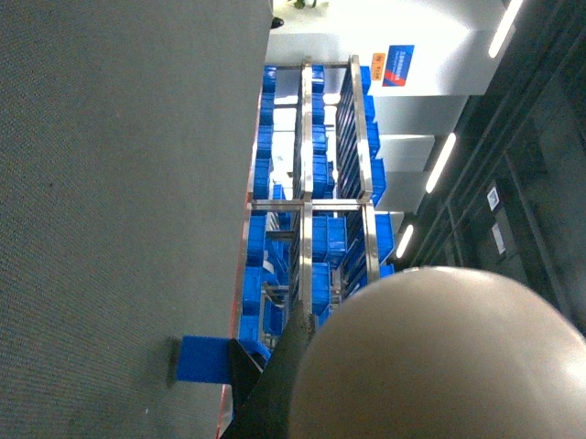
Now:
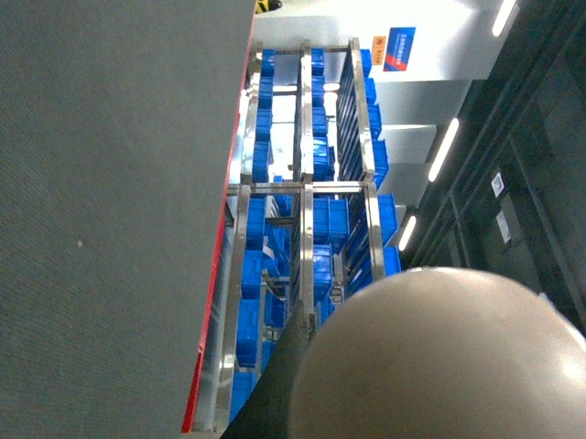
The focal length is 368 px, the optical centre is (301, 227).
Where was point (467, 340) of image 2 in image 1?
on the gripper
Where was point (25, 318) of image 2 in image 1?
out of view
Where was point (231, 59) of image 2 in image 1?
[242, 146]
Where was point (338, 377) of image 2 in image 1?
on the gripper
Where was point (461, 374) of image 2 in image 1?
on the gripper
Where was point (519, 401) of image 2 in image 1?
on the gripper
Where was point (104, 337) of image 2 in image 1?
out of view
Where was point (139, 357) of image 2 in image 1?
out of view
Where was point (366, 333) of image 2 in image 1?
on the gripper
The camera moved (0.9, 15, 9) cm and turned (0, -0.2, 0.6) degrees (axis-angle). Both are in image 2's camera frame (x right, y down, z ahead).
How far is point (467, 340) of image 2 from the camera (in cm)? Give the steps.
In image 1: it moves with the camera, so can't triangulate
Estimated depth ≈ 7.2 cm
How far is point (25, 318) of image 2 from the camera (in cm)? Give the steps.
In image 1: out of view, so can't triangulate
Estimated depth ≈ 20.7 cm
